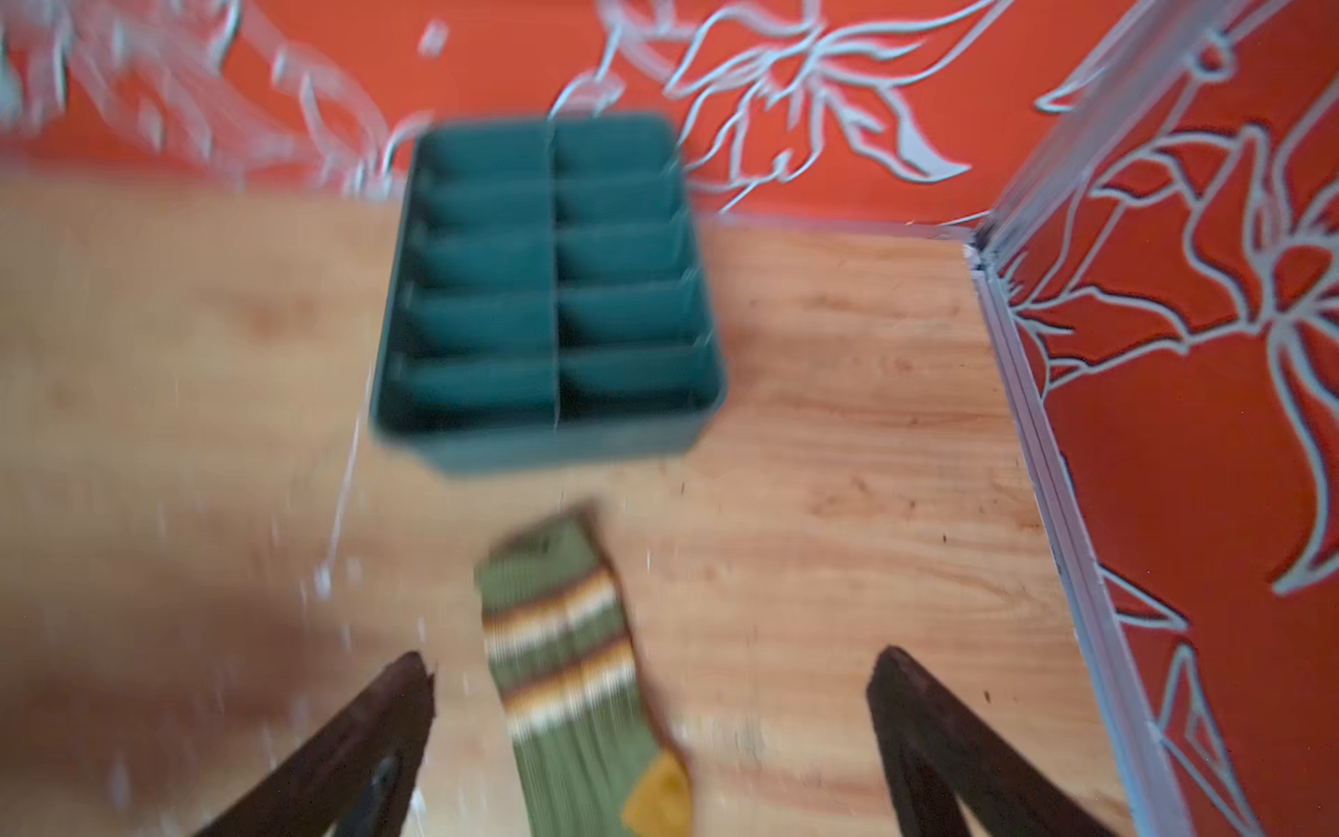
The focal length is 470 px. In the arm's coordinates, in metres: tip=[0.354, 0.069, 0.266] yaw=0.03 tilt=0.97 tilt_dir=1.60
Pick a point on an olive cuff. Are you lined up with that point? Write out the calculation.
Olive cuff: pixel (542, 561)
Where the gripper would land if it went straight down: (650, 679)
Error right in the image ≈ -0.072 m
Error up in the image ≈ 0.066 m
Image right, in the arm's axes = (cos(yaw), sin(yaw)) = (cos(0.03), sin(0.03)) = (1.000, 0.030)
Image up, in the arm's axes = (-sin(yaw), cos(yaw)) = (-0.030, 1.000)
Move = error right × image right + error up × image up = -0.072 × (1.000, 0.030) + 0.066 × (-0.030, 1.000) = (-0.074, 0.064) m
Goal = tip + move = (0.354, 0.069) + (-0.074, 0.064) = (0.280, 0.133) m
Distance to move = √((-0.074)² + 0.064²) = 0.098 m
Lined up (within 0.02 m)? 0.098 ≥ 0.02, so no
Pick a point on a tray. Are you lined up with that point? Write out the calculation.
Tray: pixel (564, 442)
Where the gripper would land if it went straight down: (650, 679)
Error right in the image ≈ -0.058 m
Error up in the image ≈ 0.135 m
Image right, in the arm's axes = (cos(yaw), sin(yaw)) = (cos(0.03), sin(0.03)) = (1.000, 0.030)
Image up, in the arm's axes = (-sin(yaw), cos(yaw)) = (-0.030, 1.000)
Move = error right × image right + error up × image up = -0.058 × (1.000, 0.030) + 0.135 × (-0.030, 1.000) = (-0.062, 0.133) m
Goal = tip + move = (0.354, 0.069) + (-0.062, 0.133) = (0.292, 0.202) m
Distance to move = √((-0.062)² + 0.133²) = 0.147 m
Lined up (within 0.02 m)? 0.147 ≥ 0.02, so no
